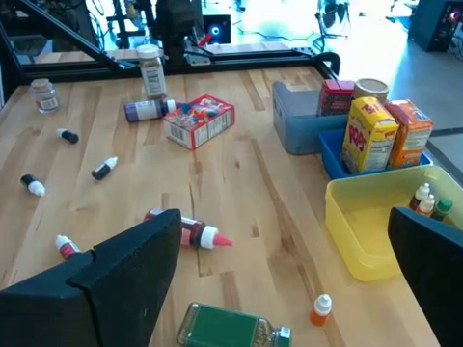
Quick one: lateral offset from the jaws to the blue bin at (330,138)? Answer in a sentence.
The off-center distance of the blue bin at (330,138) from the gripper centerline is 10.2 centimeters to the right.
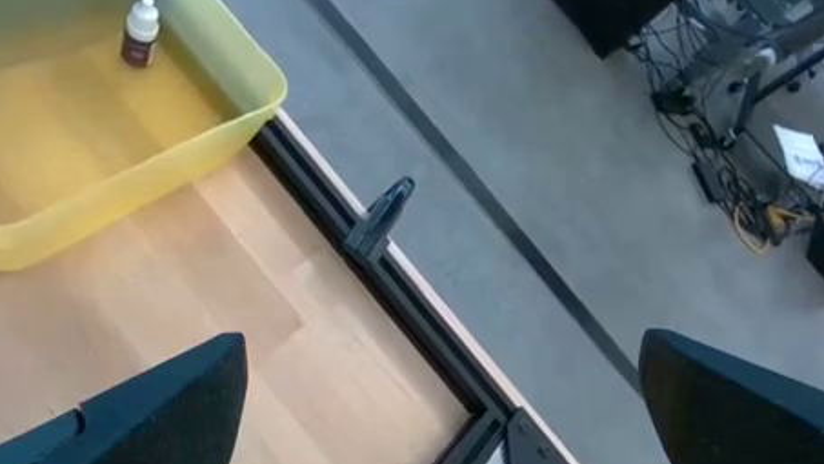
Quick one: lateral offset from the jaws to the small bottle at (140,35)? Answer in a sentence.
The off-center distance of the small bottle at (140,35) from the gripper centerline is 16.6 centimeters to the left.
